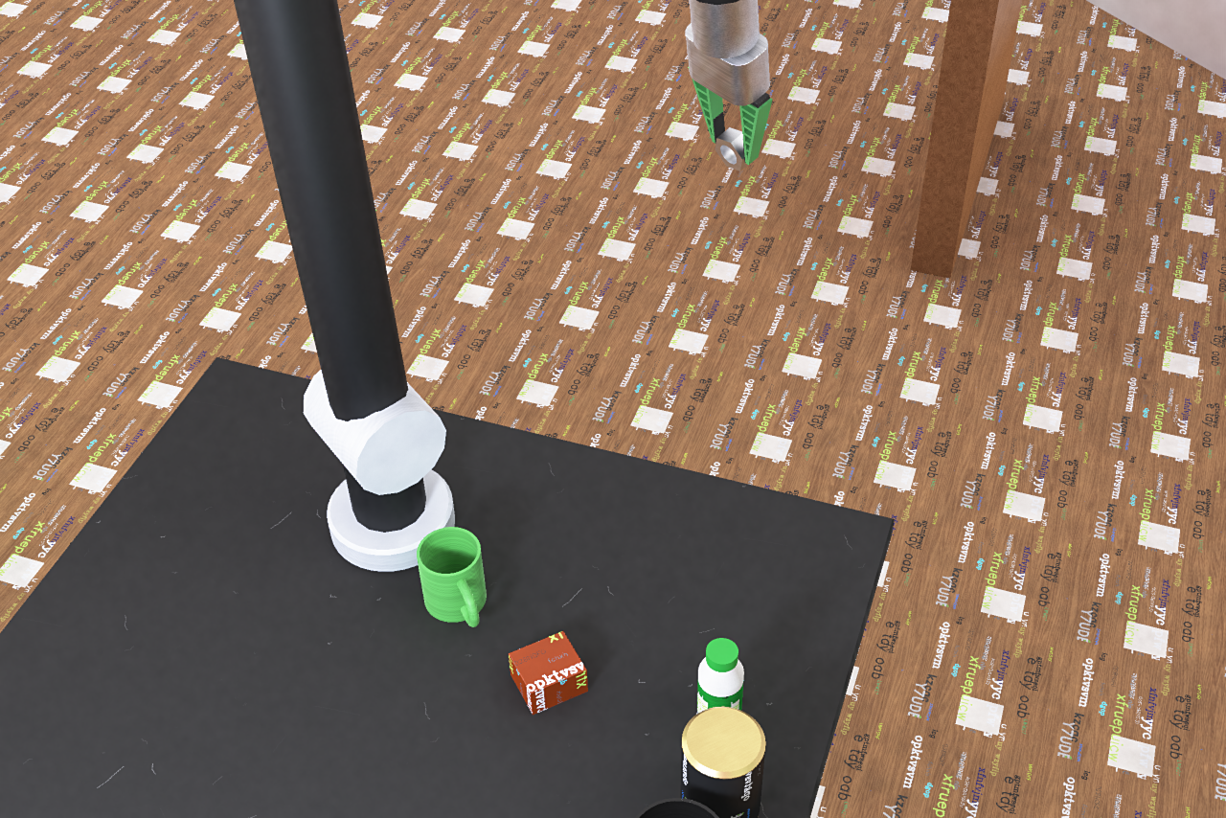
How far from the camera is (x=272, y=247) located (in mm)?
3460

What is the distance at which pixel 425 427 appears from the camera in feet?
5.00

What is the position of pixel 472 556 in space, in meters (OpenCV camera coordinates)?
(-0.146, 0.153, 1.584)

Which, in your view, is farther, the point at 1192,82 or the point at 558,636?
the point at 1192,82

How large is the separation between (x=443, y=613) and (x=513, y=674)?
0.11 m

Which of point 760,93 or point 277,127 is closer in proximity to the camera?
point 277,127

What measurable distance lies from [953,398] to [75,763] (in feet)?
6.68

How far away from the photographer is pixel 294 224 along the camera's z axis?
1340mm

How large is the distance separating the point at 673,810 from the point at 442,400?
1.85m

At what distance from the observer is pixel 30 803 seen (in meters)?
1.43

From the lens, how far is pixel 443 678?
60.03 inches

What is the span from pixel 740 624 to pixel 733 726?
227mm

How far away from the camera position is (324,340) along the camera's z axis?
1.44 metres

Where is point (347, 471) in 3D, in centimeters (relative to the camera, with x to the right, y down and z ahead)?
(-27.5, 6.5, 157.5)

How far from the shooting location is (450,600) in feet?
5.08

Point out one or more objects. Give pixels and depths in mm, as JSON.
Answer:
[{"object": "mug", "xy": [454, 588], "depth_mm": 1537}, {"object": "nut", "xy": [731, 148], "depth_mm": 1638}]

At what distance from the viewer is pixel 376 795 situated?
1431 millimetres

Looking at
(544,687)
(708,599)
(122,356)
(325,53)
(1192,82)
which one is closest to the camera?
(325,53)
